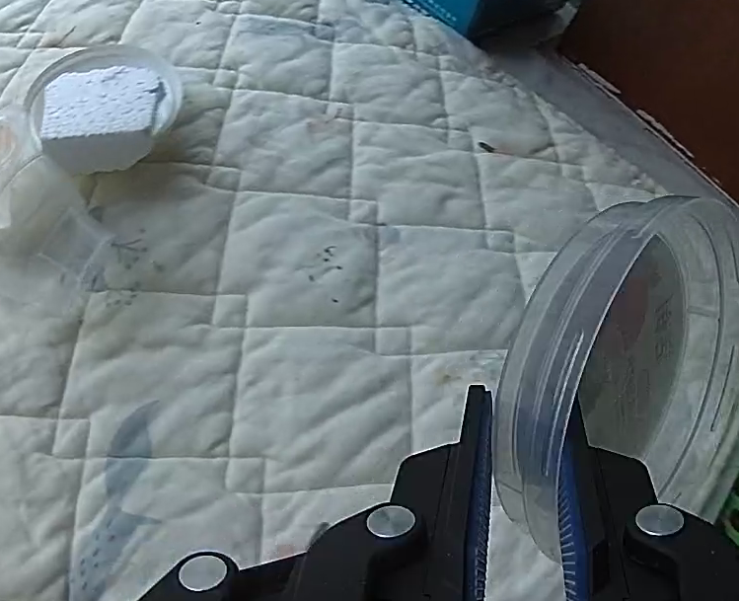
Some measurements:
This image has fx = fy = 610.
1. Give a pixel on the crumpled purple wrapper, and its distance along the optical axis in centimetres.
not in the image
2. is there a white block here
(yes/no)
yes
